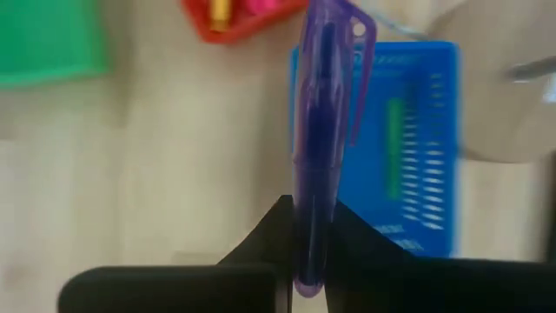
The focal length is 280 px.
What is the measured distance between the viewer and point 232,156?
9.55 inches

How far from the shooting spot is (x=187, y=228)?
0.244 meters

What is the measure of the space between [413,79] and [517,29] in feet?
0.276

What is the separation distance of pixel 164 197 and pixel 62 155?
0.092m

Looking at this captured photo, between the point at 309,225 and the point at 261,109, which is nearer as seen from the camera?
the point at 309,225

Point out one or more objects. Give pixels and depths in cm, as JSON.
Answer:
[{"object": "purple marker", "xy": [321, 130], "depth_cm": 6.8}]

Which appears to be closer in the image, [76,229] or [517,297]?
[517,297]

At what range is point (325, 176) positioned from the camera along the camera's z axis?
2.93 inches

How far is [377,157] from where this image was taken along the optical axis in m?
0.247

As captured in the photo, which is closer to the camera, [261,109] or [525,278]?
[525,278]

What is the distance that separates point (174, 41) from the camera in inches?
9.19

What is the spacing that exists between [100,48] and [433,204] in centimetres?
29.0

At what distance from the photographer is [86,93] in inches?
9.15

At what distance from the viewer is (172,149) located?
239 millimetres

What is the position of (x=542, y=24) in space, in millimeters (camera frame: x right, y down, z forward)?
(208, -104, 217)

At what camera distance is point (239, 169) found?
244mm

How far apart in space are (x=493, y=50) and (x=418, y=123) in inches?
3.08

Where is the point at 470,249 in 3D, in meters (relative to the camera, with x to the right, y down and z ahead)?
(0.183, 0.084, 0.260)
